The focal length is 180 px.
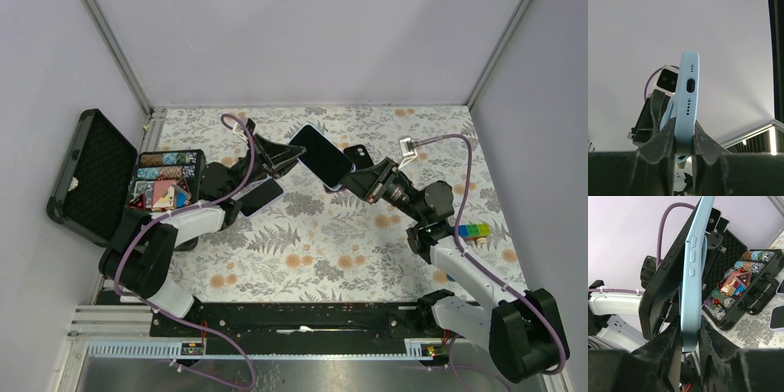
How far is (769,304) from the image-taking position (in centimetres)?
52.8

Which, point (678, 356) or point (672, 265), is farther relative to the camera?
point (672, 265)

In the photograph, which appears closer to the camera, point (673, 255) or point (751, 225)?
point (673, 255)

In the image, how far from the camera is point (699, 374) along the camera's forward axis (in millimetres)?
582

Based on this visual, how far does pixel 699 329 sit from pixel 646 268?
0.829 ft

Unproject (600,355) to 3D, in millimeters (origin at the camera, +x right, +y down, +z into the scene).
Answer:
(-16, 12, 34)

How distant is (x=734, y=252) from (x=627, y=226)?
1.524 ft

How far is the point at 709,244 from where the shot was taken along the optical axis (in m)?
0.26

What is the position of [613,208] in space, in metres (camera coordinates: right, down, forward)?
(-0.289, -0.343, 0.715)

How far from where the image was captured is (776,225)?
2.681ft

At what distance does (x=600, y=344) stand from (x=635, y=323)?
0.17m

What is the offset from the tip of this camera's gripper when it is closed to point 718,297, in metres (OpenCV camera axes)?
(0.119, -0.007, 0.527)

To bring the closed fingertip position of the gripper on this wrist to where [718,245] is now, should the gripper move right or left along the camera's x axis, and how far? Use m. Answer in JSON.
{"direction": "right", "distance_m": 0.047}

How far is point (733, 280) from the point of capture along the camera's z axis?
63.8 cm

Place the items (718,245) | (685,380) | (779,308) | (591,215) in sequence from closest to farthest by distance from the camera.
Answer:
(718,245)
(779,308)
(685,380)
(591,215)

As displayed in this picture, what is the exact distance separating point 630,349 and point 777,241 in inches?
27.00

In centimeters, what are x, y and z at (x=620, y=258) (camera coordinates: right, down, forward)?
(-28.4, -15.2, 76.9)

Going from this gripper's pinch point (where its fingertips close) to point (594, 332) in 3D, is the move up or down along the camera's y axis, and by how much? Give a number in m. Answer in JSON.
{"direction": "down", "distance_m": 0.079}

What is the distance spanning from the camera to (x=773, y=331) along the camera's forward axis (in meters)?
0.45

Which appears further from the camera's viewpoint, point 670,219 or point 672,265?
point 670,219

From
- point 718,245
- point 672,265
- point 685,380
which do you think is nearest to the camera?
point 672,265

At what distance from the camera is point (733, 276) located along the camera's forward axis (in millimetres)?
626

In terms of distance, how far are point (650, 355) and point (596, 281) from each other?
459 millimetres

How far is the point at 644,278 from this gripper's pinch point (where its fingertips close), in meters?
0.23

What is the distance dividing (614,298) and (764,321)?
1.346 feet

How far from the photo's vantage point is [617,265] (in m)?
0.77

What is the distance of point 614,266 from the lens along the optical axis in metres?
0.77
